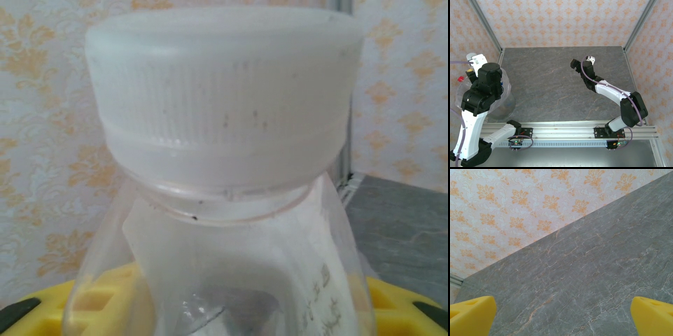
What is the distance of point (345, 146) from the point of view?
2.371 feet

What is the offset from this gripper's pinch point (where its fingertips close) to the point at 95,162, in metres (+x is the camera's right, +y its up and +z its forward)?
(-0.130, 0.041, 0.186)

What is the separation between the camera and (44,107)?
0.24 meters

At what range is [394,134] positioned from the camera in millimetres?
628

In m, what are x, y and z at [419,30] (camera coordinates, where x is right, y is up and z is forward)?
(0.355, 0.247, 0.487)

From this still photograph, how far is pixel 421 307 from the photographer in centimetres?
6.1

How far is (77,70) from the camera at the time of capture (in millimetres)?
250

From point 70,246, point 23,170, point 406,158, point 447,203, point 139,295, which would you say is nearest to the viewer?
point 139,295

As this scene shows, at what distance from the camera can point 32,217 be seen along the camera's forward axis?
25.1 centimetres

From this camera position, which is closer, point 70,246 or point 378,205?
point 70,246

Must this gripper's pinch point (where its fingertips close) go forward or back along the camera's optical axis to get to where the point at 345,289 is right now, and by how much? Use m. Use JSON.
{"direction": "back", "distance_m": 0.023}

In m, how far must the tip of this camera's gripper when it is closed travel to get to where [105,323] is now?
0.05

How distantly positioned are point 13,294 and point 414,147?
745 millimetres

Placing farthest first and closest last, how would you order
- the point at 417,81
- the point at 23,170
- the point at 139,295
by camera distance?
1. the point at 417,81
2. the point at 23,170
3. the point at 139,295

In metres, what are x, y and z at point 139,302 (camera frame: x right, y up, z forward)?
(-0.020, -0.033, 0.068)

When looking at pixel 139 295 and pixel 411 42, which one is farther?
pixel 411 42

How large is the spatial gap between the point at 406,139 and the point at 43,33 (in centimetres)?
68.9

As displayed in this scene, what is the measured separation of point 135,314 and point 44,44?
248mm

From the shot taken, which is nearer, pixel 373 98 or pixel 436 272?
pixel 436 272

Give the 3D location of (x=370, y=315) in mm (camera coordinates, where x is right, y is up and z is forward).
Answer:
(32, -32, 59)

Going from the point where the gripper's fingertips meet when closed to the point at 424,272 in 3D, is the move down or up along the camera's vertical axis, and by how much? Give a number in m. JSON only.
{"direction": "down", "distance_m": 0.154}

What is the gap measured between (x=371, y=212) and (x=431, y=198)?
0.428ft

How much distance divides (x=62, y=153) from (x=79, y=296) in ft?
0.74

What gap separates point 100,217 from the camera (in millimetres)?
299

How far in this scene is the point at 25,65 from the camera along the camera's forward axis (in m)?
0.22

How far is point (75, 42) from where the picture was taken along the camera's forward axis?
0.24 metres
